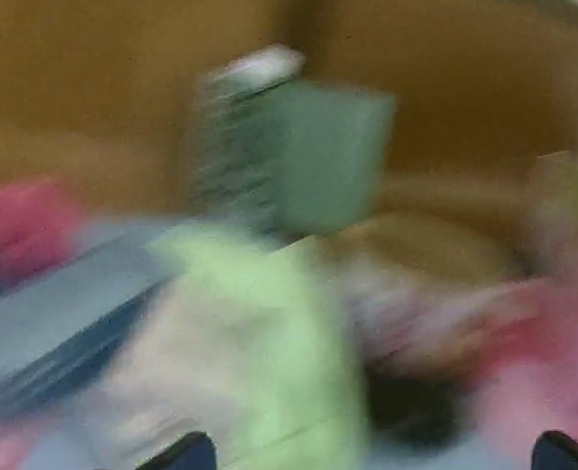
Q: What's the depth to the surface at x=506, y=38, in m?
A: roughly 0.500 metres
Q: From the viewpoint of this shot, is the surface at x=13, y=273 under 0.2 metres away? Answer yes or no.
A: no
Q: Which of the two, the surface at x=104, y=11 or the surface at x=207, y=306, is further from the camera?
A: the surface at x=104, y=11
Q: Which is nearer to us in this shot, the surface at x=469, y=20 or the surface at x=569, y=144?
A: the surface at x=469, y=20
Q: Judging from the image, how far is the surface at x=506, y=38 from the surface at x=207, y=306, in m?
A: roughly 0.390 metres
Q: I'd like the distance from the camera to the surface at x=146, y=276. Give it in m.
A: roughly 0.280 metres
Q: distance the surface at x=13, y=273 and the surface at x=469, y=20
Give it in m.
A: roughly 0.408 metres
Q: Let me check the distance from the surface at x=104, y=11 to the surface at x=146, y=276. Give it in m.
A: roughly 0.243 metres
